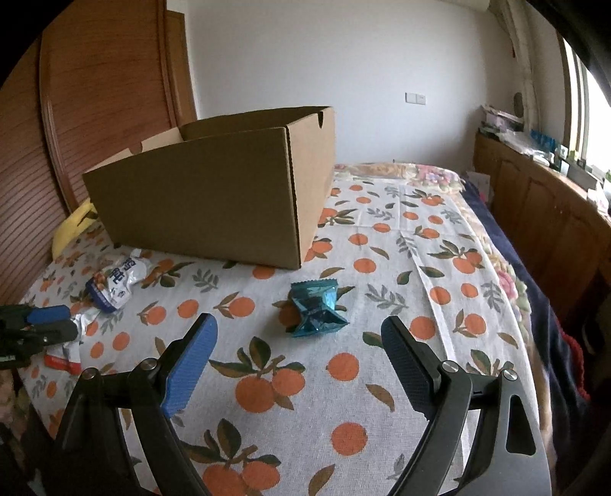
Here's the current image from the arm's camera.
From where this photo was taken, how far away is the surface at (421, 100)?
A. 210.7 cm B. 140.0 cm
B.
depth of the surface at (294, 263)
A. 41.9 cm B. 20.6 cm
B.
From the camera, how far is the surface at (176, 367)?
A. 6.8 cm B. 4.3 cm
A.
Can you tell if the surface at (377, 92) is closer to the camera than the surface at (438, 304)?
A. No B. Yes
A.
In this picture, how far from the camera is the surface at (500, 282)?
A. 36.8 cm B. 16.8 cm
B.
